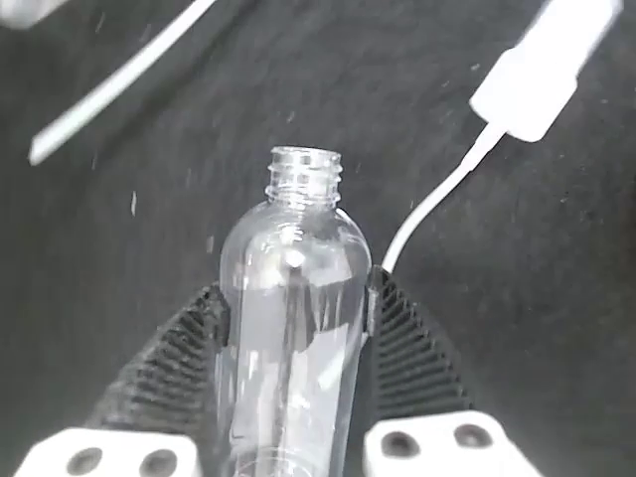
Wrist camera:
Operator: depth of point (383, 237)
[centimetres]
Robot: 15.6
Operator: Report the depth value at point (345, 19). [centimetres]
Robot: 13.8
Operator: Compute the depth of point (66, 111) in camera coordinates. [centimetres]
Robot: 14.2
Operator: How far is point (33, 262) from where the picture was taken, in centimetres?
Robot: 15.6
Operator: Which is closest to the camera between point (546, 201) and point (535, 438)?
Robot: point (546, 201)
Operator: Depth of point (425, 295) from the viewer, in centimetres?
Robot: 16.3
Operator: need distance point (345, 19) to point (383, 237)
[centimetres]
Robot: 7.0
